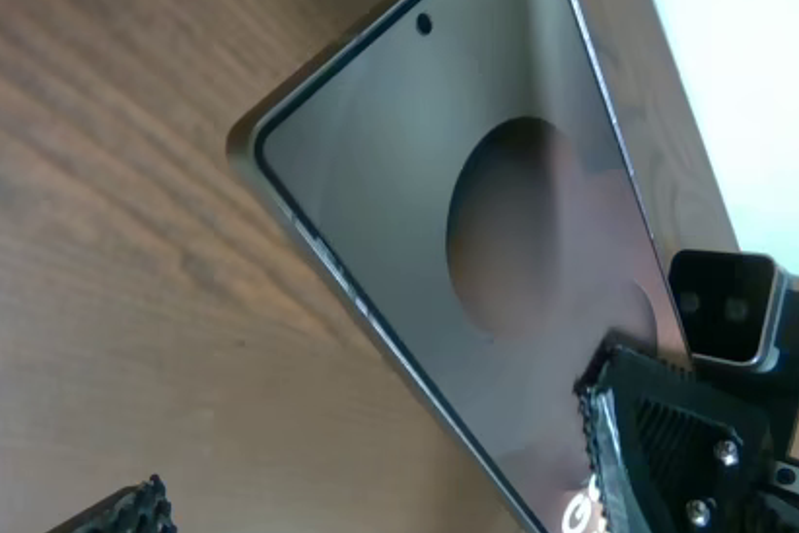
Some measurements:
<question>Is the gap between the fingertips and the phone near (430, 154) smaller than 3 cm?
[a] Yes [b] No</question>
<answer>[b]</answer>
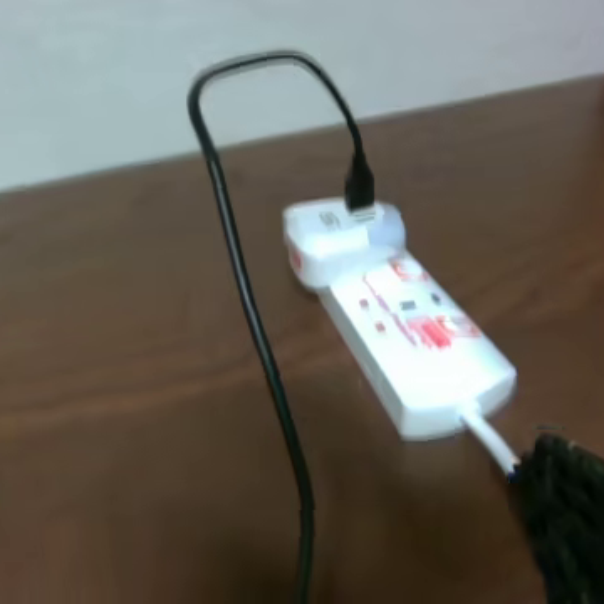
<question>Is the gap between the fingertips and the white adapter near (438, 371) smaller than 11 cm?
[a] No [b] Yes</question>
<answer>[a]</answer>
